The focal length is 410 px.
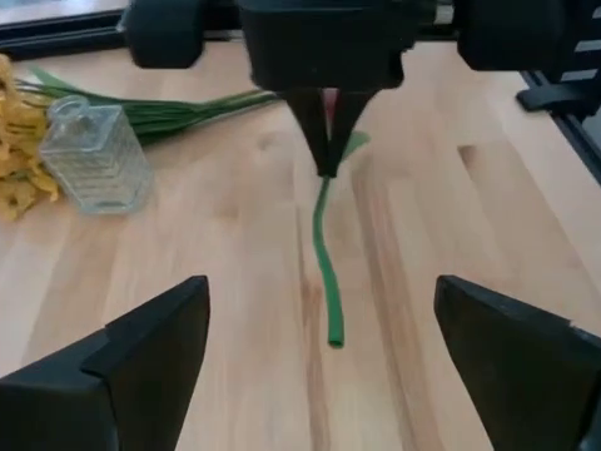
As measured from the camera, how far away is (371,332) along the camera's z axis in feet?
0.832

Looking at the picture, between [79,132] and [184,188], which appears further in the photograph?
[184,188]

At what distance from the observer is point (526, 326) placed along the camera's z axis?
76 mm

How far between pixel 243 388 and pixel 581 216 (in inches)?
10.40

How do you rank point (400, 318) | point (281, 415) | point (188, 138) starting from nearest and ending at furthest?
point (281, 415), point (400, 318), point (188, 138)

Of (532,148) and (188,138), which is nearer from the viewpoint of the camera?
(532,148)

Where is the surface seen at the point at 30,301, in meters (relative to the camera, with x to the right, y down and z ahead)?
(-0.198, 0.056, 0.288)

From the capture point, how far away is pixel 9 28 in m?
0.549

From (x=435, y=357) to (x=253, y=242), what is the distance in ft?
0.483

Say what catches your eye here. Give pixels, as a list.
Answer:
- clear square glass bottle (100, 159)

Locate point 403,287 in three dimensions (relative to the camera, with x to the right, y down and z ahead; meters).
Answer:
(0.068, 0.041, 0.272)

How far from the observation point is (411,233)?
29.9 cm

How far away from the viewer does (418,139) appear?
0.365 m

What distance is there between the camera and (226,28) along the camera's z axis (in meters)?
0.196

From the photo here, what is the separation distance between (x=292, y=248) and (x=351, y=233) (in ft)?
0.148

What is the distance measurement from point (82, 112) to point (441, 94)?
0.323 m

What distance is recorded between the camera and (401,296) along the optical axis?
26.8 cm

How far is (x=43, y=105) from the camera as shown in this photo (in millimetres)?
305
